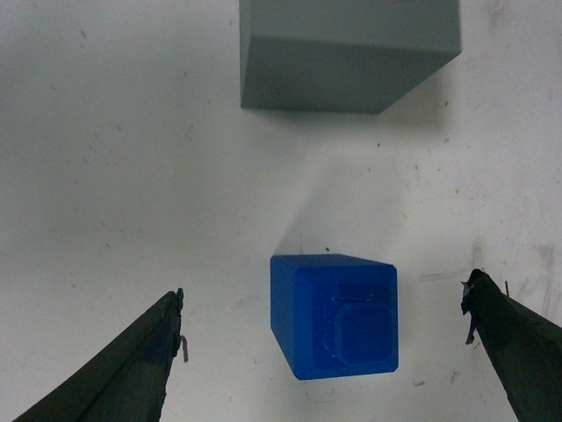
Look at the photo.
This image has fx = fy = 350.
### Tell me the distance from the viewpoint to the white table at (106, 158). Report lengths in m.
About 0.190 meters.

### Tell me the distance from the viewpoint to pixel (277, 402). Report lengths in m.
About 0.202 meters.

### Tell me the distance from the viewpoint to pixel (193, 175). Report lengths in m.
About 0.198 meters.

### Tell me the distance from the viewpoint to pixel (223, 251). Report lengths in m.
About 0.199 meters.

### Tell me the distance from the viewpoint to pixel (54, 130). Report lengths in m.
About 0.187 meters.

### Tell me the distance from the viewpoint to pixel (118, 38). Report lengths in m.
About 0.195 meters.

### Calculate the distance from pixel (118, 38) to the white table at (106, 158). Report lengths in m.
About 0.069 meters.

